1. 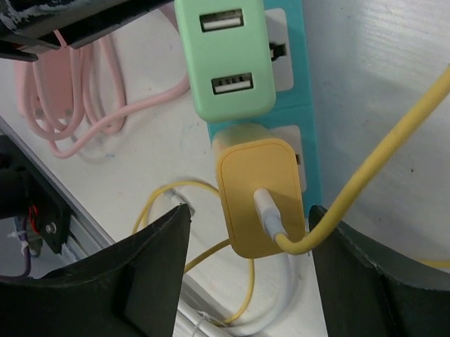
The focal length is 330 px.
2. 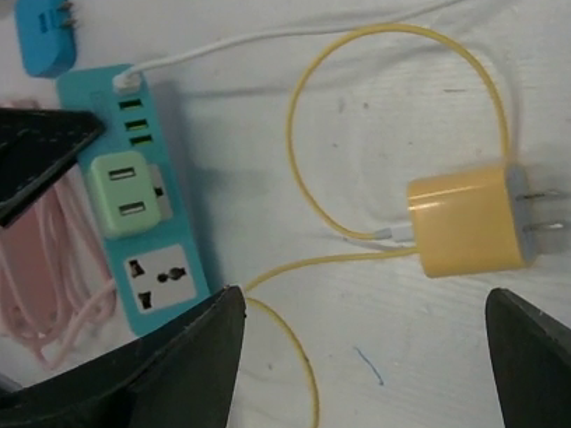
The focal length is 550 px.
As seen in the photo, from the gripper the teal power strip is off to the left.
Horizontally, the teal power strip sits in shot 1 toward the right.
